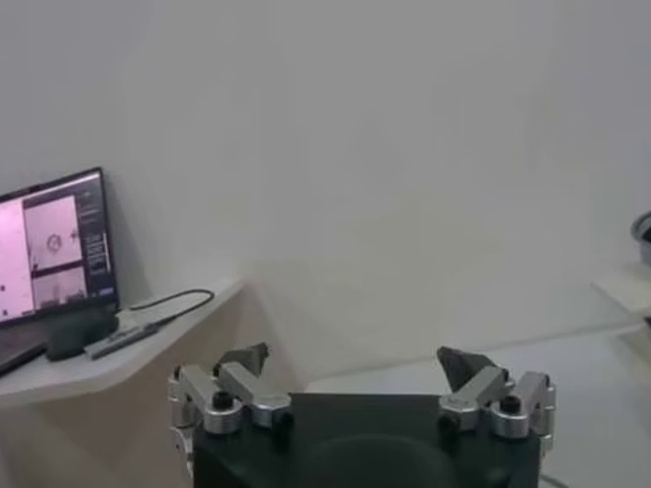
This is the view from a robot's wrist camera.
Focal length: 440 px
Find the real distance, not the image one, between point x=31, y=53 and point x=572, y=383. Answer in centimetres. 101.8 cm
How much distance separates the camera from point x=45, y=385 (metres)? 0.453 m
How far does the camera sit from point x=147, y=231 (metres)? 0.796 m
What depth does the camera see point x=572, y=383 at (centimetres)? 53.1 cm
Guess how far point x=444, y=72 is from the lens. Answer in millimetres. 633 mm
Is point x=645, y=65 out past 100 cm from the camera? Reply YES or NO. NO
